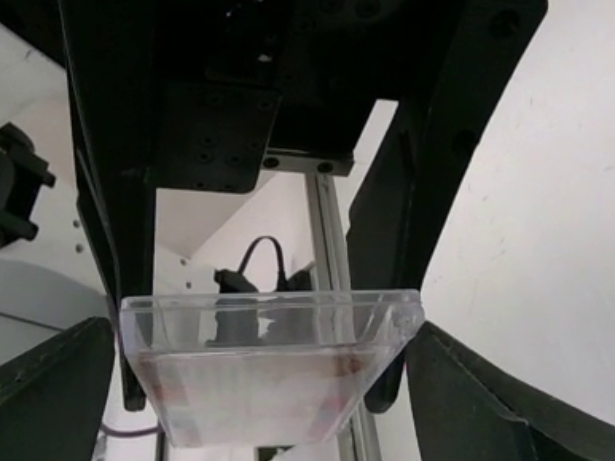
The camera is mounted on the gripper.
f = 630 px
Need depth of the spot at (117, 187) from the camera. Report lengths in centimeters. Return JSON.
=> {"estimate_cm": 15.5}
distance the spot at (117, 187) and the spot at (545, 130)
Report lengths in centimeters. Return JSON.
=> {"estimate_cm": 47.9}
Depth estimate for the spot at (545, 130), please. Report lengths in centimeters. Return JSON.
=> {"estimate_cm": 55.4}
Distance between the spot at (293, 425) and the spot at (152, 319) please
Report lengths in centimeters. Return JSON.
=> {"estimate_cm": 6.7}
